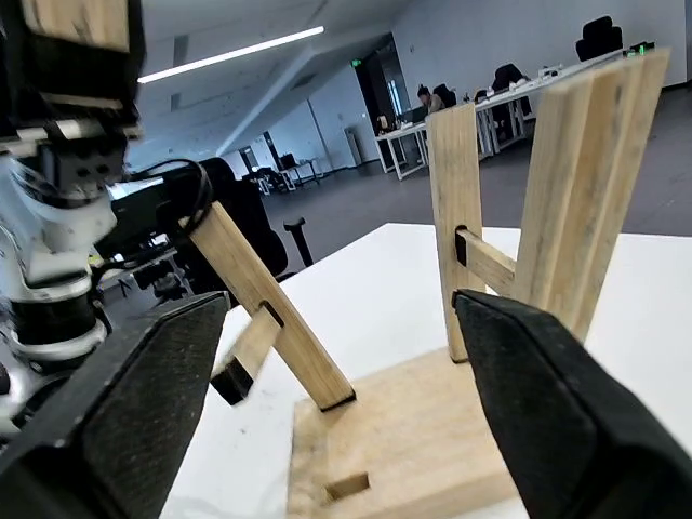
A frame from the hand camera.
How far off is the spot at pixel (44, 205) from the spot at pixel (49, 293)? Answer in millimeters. 86 mm
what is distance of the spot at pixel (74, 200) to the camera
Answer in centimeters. 22.9 cm
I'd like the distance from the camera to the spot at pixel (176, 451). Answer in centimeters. 7.2 cm
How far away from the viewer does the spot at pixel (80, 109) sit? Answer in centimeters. 18.9 cm
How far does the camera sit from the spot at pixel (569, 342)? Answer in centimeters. 6.1 cm
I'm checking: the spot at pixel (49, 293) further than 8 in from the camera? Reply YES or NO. YES
